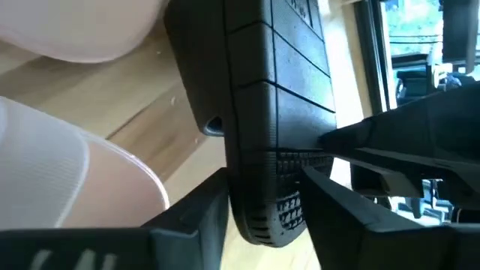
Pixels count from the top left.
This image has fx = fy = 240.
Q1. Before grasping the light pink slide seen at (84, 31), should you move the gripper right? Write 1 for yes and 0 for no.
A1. 0

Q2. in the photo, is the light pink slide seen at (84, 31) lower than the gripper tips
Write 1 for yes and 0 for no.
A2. 0.

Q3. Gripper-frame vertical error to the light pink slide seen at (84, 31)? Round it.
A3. Up by 6 cm.

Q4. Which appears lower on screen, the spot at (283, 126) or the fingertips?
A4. The fingertips.

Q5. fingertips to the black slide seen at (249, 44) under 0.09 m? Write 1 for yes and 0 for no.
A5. 1

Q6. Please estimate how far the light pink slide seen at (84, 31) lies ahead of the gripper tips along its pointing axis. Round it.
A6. Approximately 3 cm.

